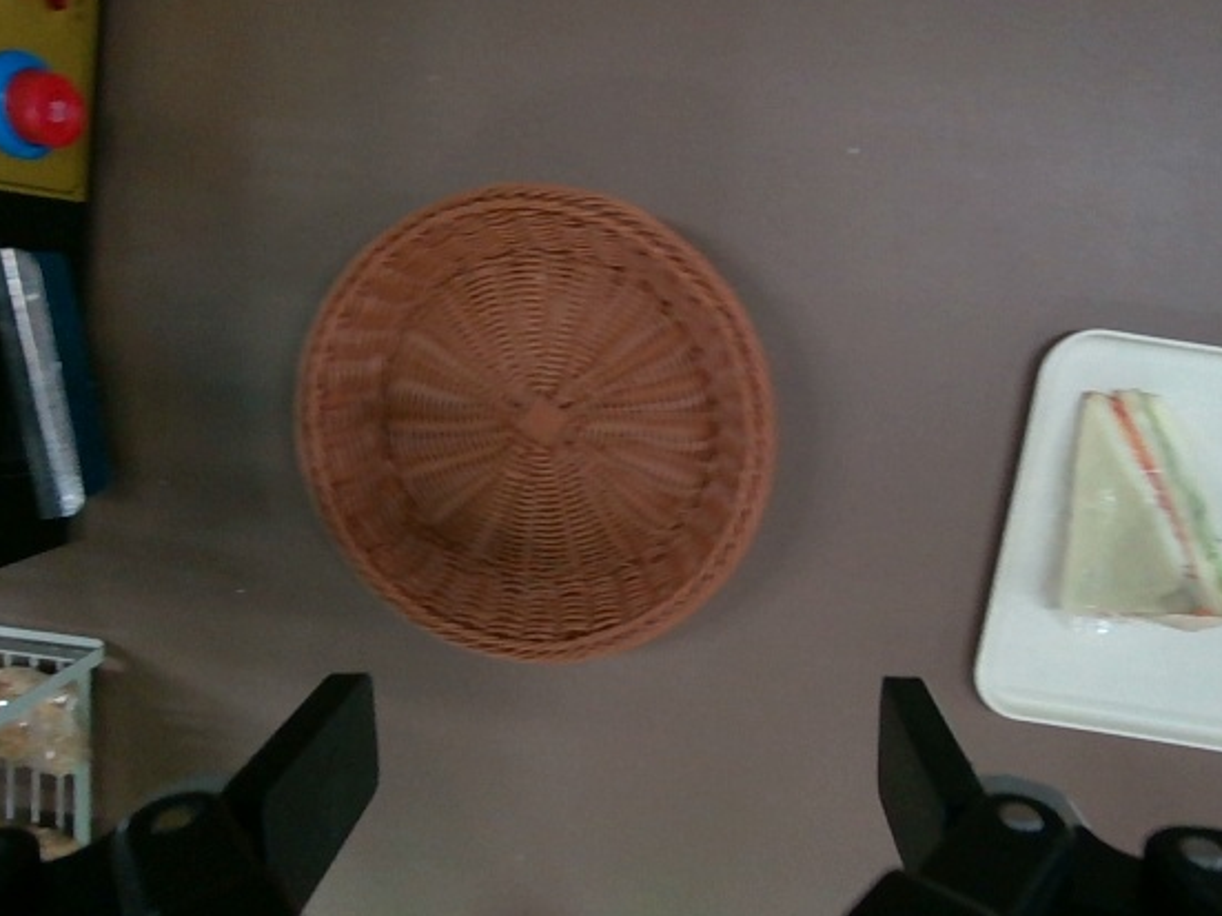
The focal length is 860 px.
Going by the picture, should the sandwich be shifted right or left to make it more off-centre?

right

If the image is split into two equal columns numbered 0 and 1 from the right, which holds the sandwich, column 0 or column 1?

column 0

